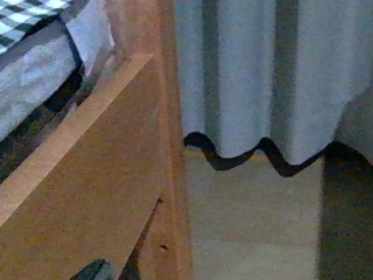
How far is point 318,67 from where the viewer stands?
0.931 metres

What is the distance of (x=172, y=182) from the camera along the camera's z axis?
617 mm

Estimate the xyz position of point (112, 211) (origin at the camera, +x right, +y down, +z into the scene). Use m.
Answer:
(-0.059, 0.059, 0.467)

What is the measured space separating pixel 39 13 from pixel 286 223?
0.633m

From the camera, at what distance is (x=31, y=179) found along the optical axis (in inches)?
13.95

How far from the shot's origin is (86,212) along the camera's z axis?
41.8 centimetres

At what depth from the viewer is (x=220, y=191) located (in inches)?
40.56

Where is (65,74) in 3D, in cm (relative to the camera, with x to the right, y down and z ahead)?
(-9.0, -5.0, 44.4)

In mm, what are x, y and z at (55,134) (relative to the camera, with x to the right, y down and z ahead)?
(-90, -3, 407)

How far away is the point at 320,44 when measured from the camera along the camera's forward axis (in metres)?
0.908

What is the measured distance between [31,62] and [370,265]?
2.039 feet

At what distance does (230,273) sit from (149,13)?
448 mm

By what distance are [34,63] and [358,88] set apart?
701 mm

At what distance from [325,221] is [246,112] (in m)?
0.251

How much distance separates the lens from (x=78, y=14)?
0.456 m

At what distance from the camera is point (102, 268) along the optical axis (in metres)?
0.100

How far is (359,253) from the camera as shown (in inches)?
33.18
